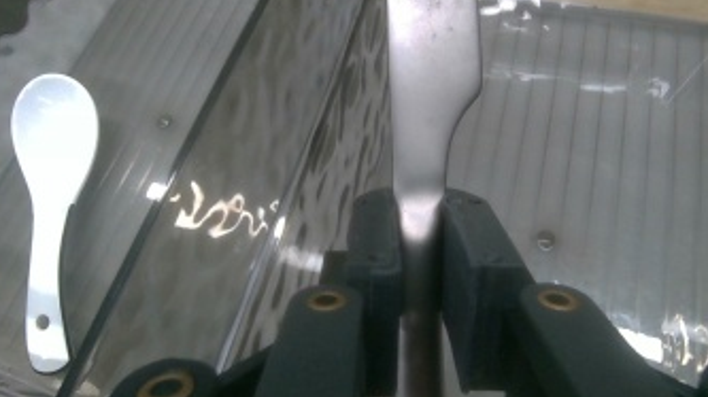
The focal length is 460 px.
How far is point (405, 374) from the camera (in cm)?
8.6
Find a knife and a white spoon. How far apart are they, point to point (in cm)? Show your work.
Knife: at (430, 58), depth ≈ 9.8 cm
White spoon: at (56, 183), depth ≈ 20.8 cm
Difference in the image plane ≈ 15.8 cm
Depth difference = 20.8 − 9.8 = 11.0 cm
Straight-line distance = √(difference in the image plane² + depth difference²) = √(15.8² + 11.0²) = 19.3 cm
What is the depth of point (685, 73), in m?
0.21
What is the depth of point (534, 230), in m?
0.19
